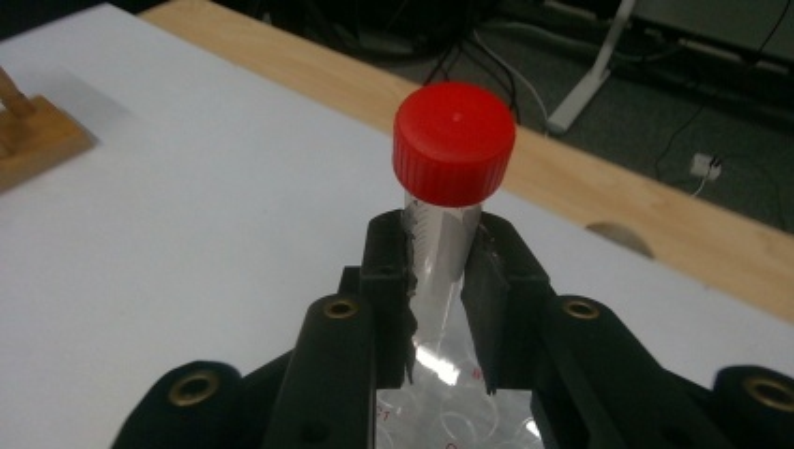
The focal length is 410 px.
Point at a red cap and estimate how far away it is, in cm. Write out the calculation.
Location: (454, 120)
Opposite edges: (454, 83), (454, 206)
Apparent size = 206 - 83 = 123 px
Actual size ≈ 1.8 cm
Distance from the camera = focal length * actual size / apparent size = 410 * 1.8 / 123 = 6.0 cm
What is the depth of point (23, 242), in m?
0.244
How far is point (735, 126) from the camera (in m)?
1.339
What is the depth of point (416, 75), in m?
1.490
